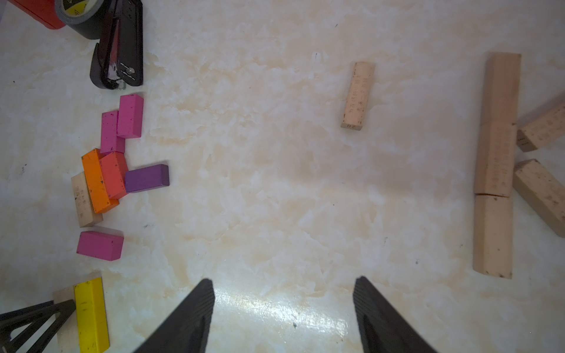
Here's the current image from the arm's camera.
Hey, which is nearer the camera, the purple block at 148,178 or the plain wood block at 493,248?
The plain wood block
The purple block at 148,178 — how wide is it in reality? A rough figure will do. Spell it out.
Three centimetres
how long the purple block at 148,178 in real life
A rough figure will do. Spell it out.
Six centimetres
